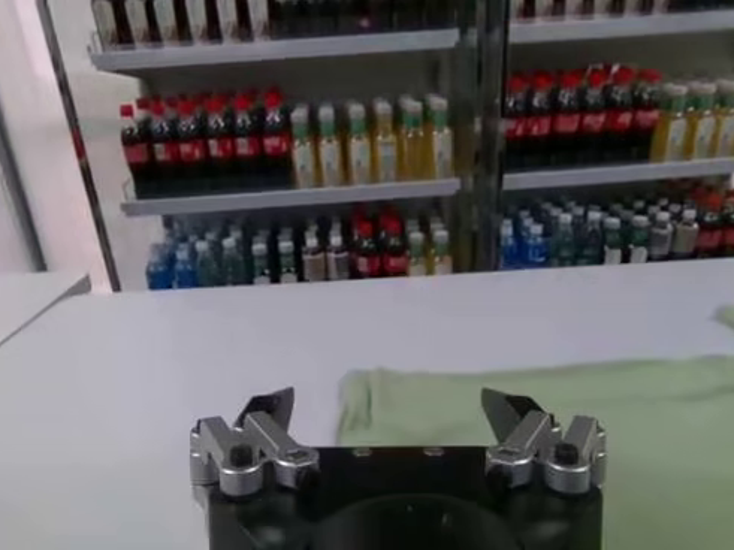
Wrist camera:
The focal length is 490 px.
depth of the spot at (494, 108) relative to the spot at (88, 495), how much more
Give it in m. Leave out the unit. 0.863
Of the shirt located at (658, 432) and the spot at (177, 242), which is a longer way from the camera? spot at (177, 242)
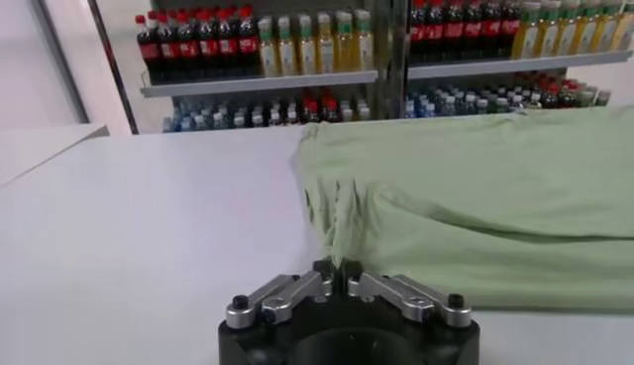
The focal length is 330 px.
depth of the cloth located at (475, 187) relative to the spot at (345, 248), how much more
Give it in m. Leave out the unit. 0.061
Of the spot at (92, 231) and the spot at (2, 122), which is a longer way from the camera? spot at (2, 122)
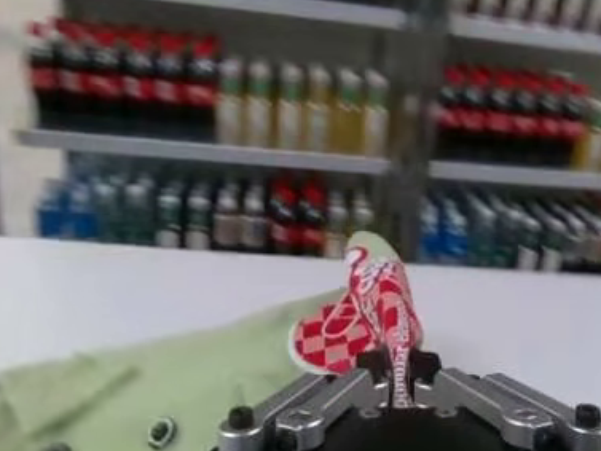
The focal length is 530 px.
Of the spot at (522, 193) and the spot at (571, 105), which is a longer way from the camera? spot at (522, 193)
